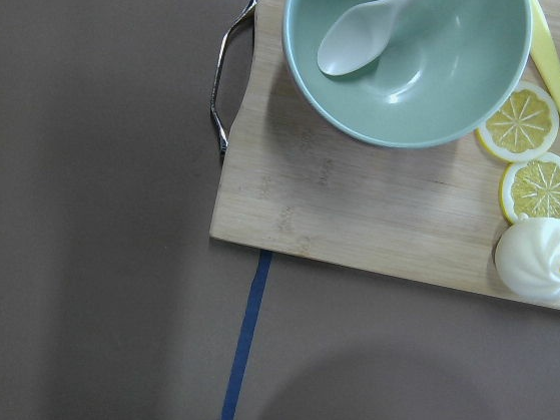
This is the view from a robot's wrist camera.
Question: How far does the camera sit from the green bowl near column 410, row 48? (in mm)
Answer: Close to 304 mm.

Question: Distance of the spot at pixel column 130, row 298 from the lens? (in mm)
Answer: It's roughly 340 mm from the lens.

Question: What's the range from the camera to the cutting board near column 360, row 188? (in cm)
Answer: That's 33.3 cm.

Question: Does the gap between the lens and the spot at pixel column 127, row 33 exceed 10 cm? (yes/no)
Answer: Yes

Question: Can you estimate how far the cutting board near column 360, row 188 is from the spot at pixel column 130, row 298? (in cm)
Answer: Best guess: 18.4 cm.

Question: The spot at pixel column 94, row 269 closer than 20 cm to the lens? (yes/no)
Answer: No

